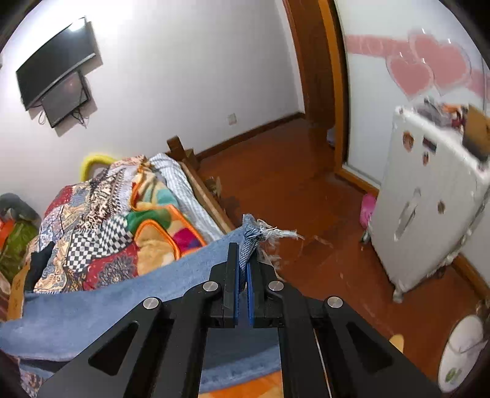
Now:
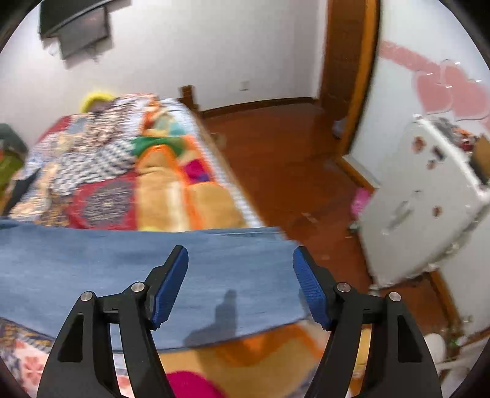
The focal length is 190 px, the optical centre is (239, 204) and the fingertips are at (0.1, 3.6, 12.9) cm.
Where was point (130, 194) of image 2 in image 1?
[133, 270]
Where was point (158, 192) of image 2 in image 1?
[154, 266]
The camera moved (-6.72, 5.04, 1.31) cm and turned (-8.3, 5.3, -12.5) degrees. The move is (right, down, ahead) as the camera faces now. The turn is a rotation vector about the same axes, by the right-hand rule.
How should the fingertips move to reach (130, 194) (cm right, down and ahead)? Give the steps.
Match in image 1: (133, 270)
Lens distortion: too large to triangulate
Depth ≈ 29.7 cm
Right of the camera ≈ -19.2 cm
Down from the camera ≈ -1.7 cm
From the fingertips = (right, down, depth) − fingertips = (-19.2, -1.7, 29.7) − (0.1, 3.6, 12.9) = (-19.3, -5.3, 16.8) cm
Between the fingers? no
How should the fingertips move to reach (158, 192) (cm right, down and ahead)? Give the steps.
Match in image 1: (154, 266)
Lens distortion: too large to triangulate
Depth ≈ 29.1 cm
Right of the camera ≈ -13.3 cm
Down from the camera ≈ -1.9 cm
From the fingertips = (right, down, depth) − fingertips = (-13.3, -1.9, 29.1) − (0.1, 3.6, 12.9) = (-13.4, -5.5, 16.2) cm
Between the fingers? no
